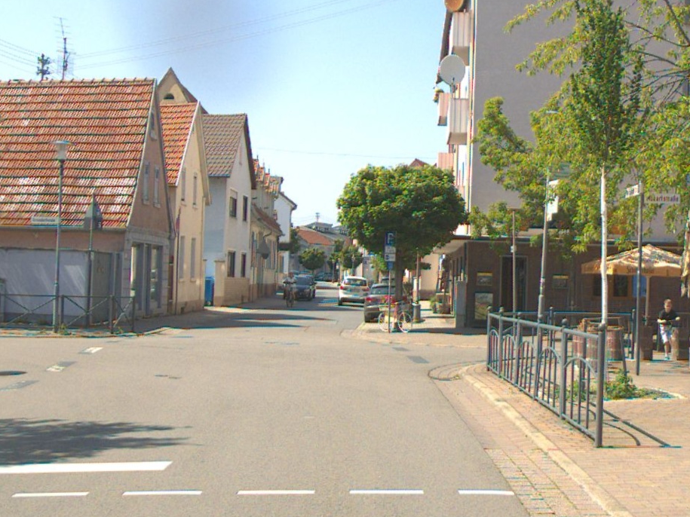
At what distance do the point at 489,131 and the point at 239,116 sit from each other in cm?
2772

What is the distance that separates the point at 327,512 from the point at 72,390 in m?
10.5

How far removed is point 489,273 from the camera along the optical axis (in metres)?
40.2

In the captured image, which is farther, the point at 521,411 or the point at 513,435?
the point at 521,411

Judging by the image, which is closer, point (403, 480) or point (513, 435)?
point (403, 480)

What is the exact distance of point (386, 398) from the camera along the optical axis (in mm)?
15780

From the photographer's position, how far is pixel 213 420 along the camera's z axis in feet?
43.5

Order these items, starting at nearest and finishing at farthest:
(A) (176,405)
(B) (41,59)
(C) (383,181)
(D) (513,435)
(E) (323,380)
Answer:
(D) (513,435) < (A) (176,405) < (E) (323,380) < (C) (383,181) < (B) (41,59)

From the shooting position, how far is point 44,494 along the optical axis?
854cm

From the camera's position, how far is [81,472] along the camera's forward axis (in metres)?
9.64

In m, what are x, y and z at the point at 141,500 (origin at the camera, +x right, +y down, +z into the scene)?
(-1.34, 1.52, 8.12)

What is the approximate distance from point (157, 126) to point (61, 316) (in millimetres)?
10172

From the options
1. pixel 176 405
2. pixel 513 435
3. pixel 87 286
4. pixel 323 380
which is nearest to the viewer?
pixel 513 435

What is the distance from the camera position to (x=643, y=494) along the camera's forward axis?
8.19 m

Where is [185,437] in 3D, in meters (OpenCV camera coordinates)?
(-1.54, 1.64, 11.81)

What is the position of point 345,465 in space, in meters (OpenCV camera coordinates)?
(0.00, 1.56, 9.66)

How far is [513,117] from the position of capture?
132ft

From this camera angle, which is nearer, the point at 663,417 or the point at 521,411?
the point at 663,417

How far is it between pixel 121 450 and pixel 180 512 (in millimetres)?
3478

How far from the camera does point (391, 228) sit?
37.5 meters

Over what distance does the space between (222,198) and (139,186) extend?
18788 mm

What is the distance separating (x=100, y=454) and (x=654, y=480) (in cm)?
471

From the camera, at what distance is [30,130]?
4127 cm
